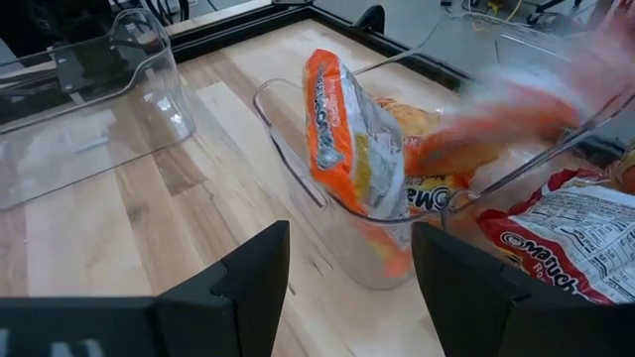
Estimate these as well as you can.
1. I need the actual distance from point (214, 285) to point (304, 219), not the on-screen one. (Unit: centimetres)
Approx. 23.2 cm.
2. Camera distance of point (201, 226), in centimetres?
Approx. 30.5 cm.
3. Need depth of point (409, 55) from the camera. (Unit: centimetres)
Approx. 47.4 cm.
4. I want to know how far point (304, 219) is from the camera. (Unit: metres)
Approx. 0.296 m.
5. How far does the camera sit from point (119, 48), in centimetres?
Approx. 51.0 cm.
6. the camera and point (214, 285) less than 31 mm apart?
No.
